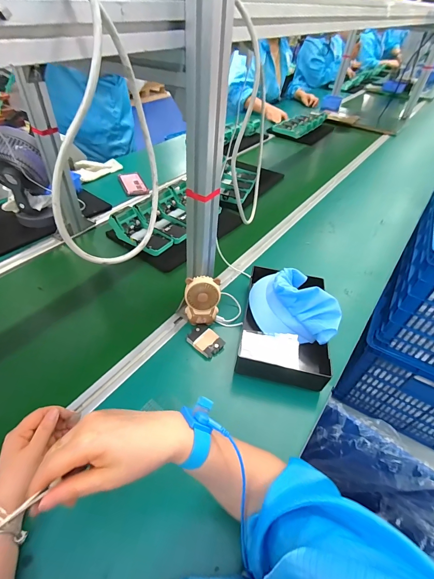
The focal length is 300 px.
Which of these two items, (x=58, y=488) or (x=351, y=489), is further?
(x=351, y=489)

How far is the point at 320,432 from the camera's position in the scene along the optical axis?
0.738 metres

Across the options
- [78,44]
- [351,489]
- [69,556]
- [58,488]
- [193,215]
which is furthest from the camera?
[351,489]

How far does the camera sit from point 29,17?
248mm

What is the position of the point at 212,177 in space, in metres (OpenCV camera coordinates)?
(-0.008, -0.179, 0.484)

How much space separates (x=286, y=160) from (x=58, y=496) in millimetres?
1687

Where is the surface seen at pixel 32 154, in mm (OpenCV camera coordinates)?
(-488, -354, 773)

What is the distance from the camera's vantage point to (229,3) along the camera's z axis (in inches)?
13.94

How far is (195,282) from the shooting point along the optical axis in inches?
22.88

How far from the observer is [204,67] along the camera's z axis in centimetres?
38.1

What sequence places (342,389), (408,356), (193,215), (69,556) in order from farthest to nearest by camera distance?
(342,389) → (408,356) → (193,215) → (69,556)

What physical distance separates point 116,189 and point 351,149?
1.600 metres

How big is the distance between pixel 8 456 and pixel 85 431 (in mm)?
227

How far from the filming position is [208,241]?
22.30 inches

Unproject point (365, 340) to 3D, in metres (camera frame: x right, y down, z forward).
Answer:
(0.571, 0.200, 1.170)

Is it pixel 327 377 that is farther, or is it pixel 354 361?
pixel 354 361

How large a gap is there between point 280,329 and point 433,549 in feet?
1.542

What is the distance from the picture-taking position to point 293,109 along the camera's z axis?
229.7 cm

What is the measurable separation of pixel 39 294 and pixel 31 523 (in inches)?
19.81

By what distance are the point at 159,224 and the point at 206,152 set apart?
1.598 ft

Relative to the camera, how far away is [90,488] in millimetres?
248

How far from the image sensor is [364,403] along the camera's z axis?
137.7 centimetres

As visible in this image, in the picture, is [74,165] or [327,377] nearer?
[327,377]
